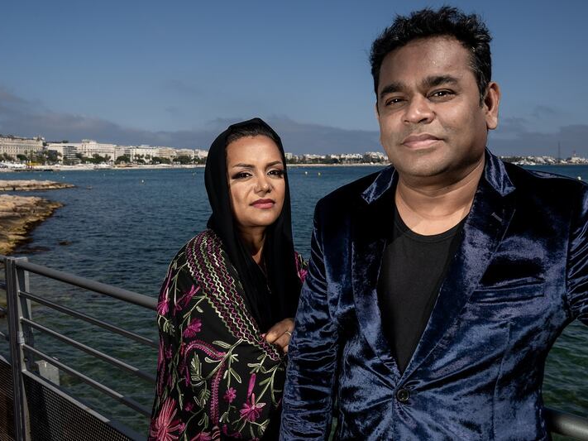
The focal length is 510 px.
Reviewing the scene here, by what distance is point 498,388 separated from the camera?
1.24 meters

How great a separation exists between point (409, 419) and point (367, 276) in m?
0.38

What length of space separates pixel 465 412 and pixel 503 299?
0.96 feet

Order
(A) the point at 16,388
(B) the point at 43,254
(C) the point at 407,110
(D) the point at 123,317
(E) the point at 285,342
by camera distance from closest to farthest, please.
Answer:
(C) the point at 407,110, (E) the point at 285,342, (A) the point at 16,388, (D) the point at 123,317, (B) the point at 43,254

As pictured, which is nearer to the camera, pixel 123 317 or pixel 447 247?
pixel 447 247

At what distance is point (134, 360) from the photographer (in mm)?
9851

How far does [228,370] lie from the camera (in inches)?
60.2

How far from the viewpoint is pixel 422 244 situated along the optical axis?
4.62 feet

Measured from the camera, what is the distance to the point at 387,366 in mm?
1341

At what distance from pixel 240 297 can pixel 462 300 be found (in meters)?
0.74

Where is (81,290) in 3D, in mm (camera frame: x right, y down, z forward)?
(-6218, 2057, 14926)

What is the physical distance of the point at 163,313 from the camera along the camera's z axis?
67.9 inches

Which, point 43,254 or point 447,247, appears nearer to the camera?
point 447,247

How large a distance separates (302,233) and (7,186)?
175 ft

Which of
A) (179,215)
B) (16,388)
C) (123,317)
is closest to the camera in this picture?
(16,388)

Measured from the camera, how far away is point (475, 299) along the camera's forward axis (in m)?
1.26

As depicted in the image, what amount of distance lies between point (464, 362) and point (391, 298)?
0.84 feet

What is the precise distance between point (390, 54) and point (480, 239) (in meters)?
0.55

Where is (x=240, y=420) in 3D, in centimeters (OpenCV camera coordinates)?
(-16, 59, 152)

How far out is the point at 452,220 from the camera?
55.5 inches

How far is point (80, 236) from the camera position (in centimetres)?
2771

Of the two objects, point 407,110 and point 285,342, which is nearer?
point 407,110

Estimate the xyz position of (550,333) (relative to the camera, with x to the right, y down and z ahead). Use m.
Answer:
(0.60, 0.27, 1.22)
